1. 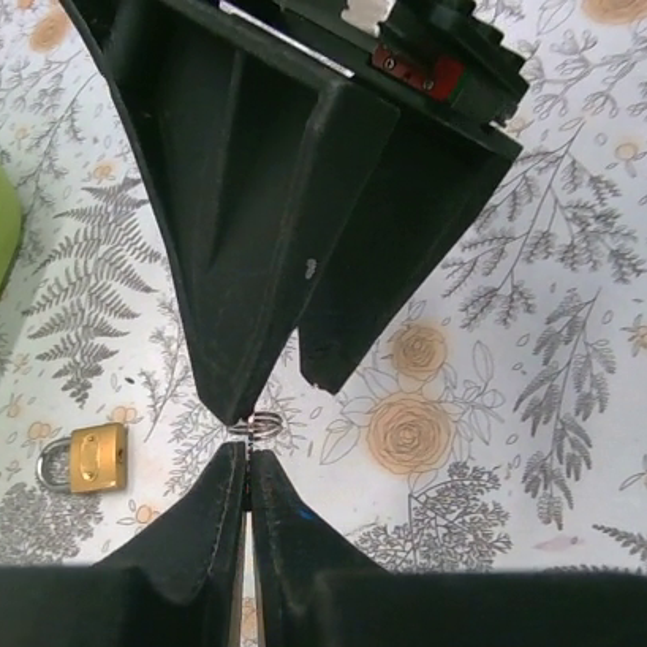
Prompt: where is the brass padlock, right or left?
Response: left

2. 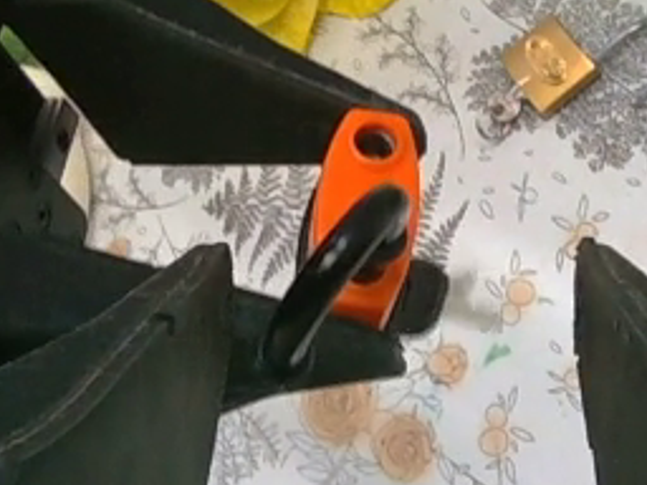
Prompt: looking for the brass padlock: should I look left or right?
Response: right

